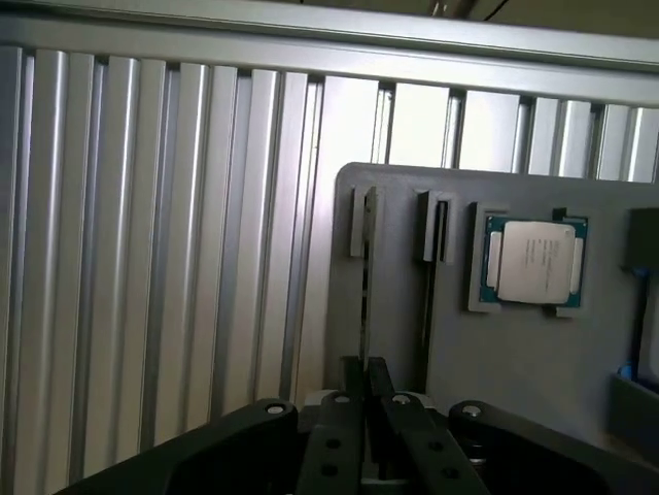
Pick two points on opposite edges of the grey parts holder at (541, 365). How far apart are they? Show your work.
True span ≈ 17.0 cm
Edge pixels: (332, 258), (633, 316)
Span in pixels = √((633 − 332)² + (316 − 258)²) = 307 px
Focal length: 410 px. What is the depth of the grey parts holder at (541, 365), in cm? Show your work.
Distance from the camera = focal length × true span / span in pixels = 410 × 17.0 / 307 = 22.7 cm
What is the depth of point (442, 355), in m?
0.223
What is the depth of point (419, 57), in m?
0.226
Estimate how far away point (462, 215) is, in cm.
22.0
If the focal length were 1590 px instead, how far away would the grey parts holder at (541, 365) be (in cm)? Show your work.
Distance from the camera = focal length × true span / span in pixels = 1590 × 17.0 / 307 = 88.0 cm
